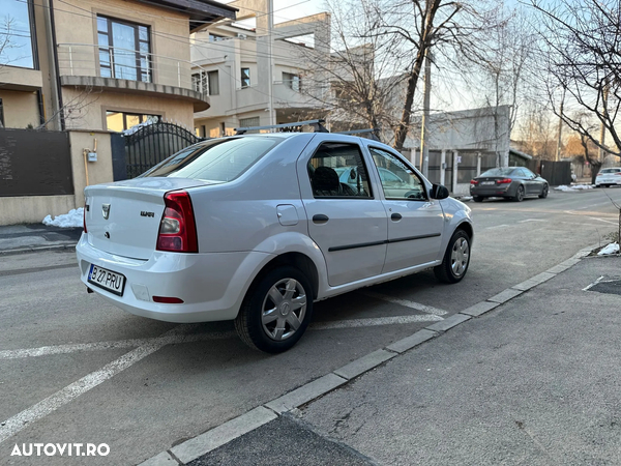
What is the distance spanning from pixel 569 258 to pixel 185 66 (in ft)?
51.3

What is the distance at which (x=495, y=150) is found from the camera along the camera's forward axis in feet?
101

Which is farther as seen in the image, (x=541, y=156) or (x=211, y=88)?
(x=541, y=156)

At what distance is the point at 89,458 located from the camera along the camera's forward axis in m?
2.39

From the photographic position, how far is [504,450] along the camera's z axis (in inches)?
95.4

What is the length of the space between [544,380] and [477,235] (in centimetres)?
677

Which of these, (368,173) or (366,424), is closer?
(366,424)

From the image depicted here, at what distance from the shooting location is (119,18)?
16172mm

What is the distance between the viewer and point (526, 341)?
3879 mm

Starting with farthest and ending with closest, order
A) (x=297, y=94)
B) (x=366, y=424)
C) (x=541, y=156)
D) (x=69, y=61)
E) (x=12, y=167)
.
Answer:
(x=541, y=156) > (x=297, y=94) > (x=69, y=61) > (x=12, y=167) > (x=366, y=424)

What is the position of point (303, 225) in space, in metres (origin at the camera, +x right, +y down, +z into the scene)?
(-0.05, -0.06, 3.63)

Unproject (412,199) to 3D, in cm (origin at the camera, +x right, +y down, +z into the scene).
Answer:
(112, -37, 495)

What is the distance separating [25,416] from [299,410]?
167 centimetres

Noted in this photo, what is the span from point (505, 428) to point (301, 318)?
1710mm

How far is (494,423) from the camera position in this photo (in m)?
2.68

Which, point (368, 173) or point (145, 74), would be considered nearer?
point (368, 173)

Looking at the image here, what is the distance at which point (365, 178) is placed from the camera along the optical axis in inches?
174

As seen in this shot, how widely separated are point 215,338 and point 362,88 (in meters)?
15.9

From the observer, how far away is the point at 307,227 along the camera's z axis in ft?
12.0

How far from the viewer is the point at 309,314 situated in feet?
12.5

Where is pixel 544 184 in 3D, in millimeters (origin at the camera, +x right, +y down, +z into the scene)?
(10588, -2174, 20422)

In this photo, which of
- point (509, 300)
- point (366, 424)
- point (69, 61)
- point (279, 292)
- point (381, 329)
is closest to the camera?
point (366, 424)

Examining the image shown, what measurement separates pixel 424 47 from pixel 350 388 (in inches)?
684
